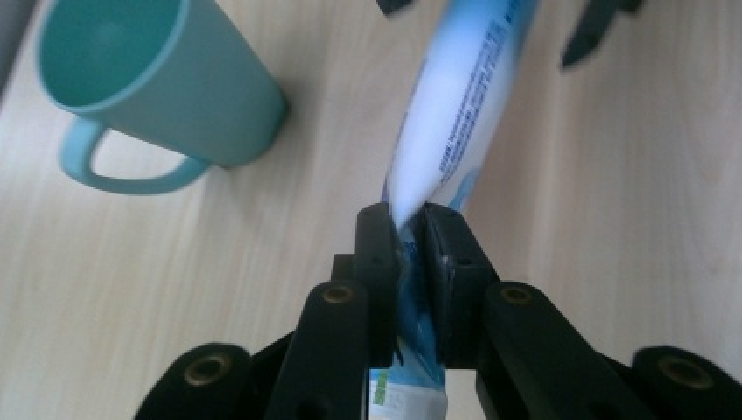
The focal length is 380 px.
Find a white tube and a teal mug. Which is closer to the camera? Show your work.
White tube: pixel (468, 74), depth ≈ 10.3 cm
Teal mug: pixel (217, 107), depth ≈ 19.5 cm
Comparison: 10.3 < 19.5
Closer to the camera: white tube
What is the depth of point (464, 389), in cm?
19.2
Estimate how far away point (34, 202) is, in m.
0.305
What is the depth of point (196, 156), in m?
0.227
